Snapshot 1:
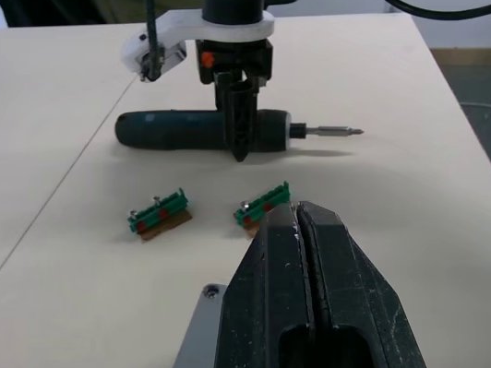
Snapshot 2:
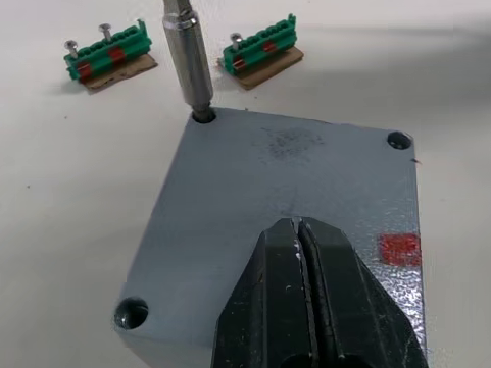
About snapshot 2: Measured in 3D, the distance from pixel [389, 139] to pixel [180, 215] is 3 in.
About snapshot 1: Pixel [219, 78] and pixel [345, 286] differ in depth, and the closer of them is pixel [345, 286].
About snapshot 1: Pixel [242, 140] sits 13 in from the camera.
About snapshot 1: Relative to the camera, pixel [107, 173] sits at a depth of 14 in.
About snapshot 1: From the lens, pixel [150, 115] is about 14 in away.
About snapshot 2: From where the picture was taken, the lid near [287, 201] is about 4 in away.
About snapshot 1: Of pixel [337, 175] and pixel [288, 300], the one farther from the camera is pixel [337, 175].
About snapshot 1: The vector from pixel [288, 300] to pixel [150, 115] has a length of 13 in.
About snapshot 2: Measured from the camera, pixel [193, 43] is 4 in away.
